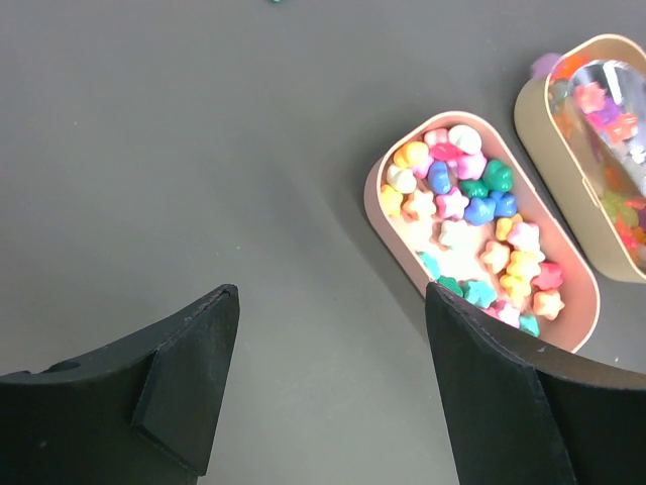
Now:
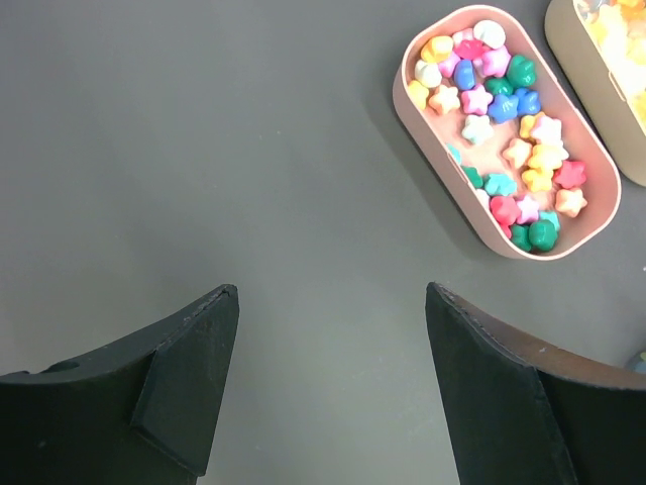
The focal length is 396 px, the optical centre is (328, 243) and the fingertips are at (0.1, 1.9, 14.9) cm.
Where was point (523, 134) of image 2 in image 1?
[499, 237]
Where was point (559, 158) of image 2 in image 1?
[537, 262]
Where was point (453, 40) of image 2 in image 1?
[428, 145]
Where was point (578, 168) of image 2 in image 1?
[556, 272]
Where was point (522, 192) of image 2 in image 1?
[501, 298]
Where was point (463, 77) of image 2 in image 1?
[439, 181]
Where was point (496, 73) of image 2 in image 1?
[472, 177]
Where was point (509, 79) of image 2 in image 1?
[484, 181]
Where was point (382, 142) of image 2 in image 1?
[354, 251]
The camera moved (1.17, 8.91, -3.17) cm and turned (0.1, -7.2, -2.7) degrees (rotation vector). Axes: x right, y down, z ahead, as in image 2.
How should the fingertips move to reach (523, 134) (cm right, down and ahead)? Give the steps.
Match in image 1: (499, 237)
Lens distortion: small
Corrected for the turn = (499, 237) rotated by (-0.1, 7.2, 2.7) degrees = (562, 247)
Shift in y = 247 - 134 = 113 px
Pixels from centre = 247 - 243 = 4 px
Depth = (focal length · move down - pixels from centre · move ahead) / shift = (396 · 8.91 - 4 · (-3.17)) / 113 = (3528.36 - (-12.68)) / 113 = 3541.04 / 113 = 31.3 cm
Right of the camera ≈ 15.6 cm
Down from the camera ≈ -8.7 cm
Offset = (right, down, depth) - fingertips = (15.6, -8.7, 31.3) - (0.1, 1.9, 14.9) = (15.5, -10.6, 16.4) cm
Between the fingers? no
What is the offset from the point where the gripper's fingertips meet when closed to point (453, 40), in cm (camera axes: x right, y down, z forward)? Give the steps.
Match in image 1: (428, 145)
Lens distortion: small
Corrected for the turn = (428, 145) rotated by (-0.1, 7.2, 2.7) degrees = (488, 148)
Shift in y = 148 - 40 = 108 px
Pixels from centre = 148 - 243 = -95 px
Depth = (focal length · move down - pixels from centre · move ahead) / shift = (396 · 8.91 - (-95) · (-3.17)) / 108 = (3528.36 - 301.15) / 108 = 3227.21 / 108 = 29.9 cm
Right of the camera ≈ 9.6 cm
Down from the camera ≈ -15.5 cm
Offset = (right, down, depth) - fingertips = (9.6, -15.5, 29.9) - (0.1, 1.9, 14.9) = (9.5, -17.4, 15.0) cm
Between the fingers? no
